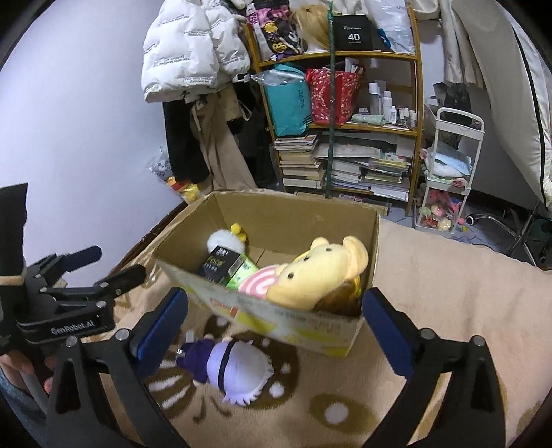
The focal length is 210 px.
Q: Depth check: is the surface at (200, 278) in front of the surface at (365, 86) from the camera's point of view? Reply YES or NO.
A: YES.
Q: Between the surface at (271, 143) and the surface at (226, 130), how far is it? Roughly is fine.
A: I get 24 cm.
Q: i need the depth for the surface at (133, 149)
Roughly is fine.
A: Approximately 91 cm.
Q: How big is the depth gap between the surface at (271, 143) and the surface at (193, 358)? Roughly is fine.
A: 84 cm, approximately.
Q: Estimate how far from the lens the surface at (226, 130) is. Roughly is fine.
A: Its depth is about 93 cm.
Q: What is the direct line distance between the surface at (193, 358) and the surface at (133, 149)? Roughly is fine.
A: Approximately 113 cm.
Q: How far is the surface at (397, 332) from where the picture was taken? Roughly is fine.
A: 7 cm.
